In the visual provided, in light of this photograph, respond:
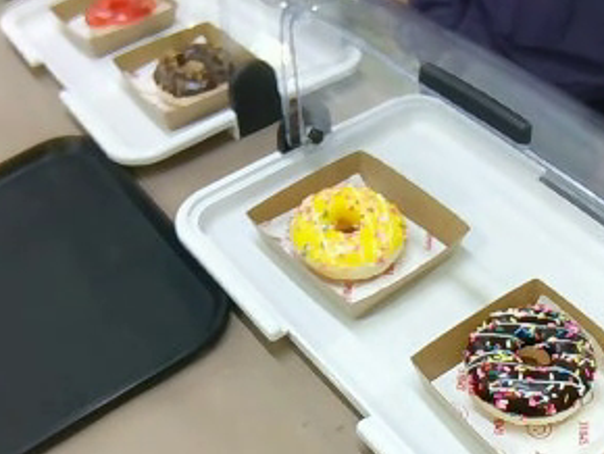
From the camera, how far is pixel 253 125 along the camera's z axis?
765mm

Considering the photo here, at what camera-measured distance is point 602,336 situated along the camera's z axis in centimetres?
51.2

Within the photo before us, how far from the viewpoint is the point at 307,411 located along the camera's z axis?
0.53 meters

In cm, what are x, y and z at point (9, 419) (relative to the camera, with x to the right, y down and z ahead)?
(-22.9, 14.5, 54.1)

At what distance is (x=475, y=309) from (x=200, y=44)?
459 mm

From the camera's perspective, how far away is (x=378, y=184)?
0.67 m

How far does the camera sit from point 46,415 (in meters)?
0.54

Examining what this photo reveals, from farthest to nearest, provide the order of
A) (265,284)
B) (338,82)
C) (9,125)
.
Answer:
(9,125)
(338,82)
(265,284)

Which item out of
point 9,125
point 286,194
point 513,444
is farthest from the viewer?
point 9,125

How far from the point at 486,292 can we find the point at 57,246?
38.6 cm

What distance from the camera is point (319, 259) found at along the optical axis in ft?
1.95

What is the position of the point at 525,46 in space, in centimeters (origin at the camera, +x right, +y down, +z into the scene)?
(24.3, -20.2, 78.8)

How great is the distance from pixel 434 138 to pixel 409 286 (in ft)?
0.66

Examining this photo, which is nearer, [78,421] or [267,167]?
[78,421]

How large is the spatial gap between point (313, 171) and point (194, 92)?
0.21 m

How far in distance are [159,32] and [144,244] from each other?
0.38 m

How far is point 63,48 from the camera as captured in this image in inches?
36.83

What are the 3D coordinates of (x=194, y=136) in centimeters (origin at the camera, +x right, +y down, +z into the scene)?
(-10.6, -9.0, 73.7)

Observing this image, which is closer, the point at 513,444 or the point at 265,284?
the point at 513,444

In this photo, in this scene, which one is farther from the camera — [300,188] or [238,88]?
[238,88]

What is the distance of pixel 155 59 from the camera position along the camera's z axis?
34.48 inches

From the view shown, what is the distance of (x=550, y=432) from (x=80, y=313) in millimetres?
387

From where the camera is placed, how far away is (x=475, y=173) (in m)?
0.70
